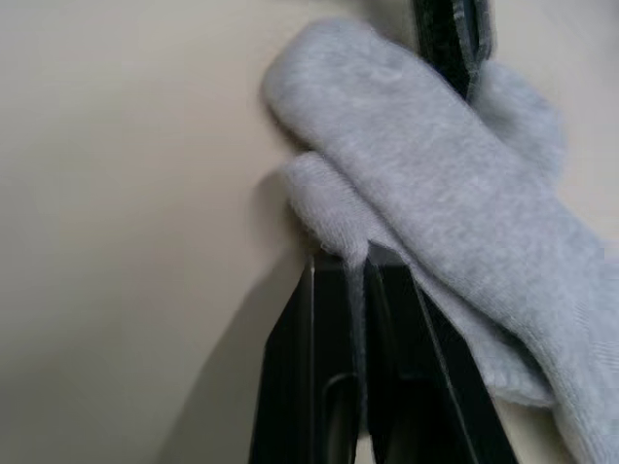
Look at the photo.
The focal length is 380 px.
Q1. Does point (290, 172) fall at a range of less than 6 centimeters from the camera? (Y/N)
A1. N.

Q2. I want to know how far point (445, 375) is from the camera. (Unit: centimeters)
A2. Roughly 6.0 centimeters.

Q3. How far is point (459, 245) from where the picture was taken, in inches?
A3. Roughly 3.9 inches.

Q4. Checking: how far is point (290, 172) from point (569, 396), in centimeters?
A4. Roughly 8.8 centimeters.

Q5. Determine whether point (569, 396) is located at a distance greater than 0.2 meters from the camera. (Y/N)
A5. N.

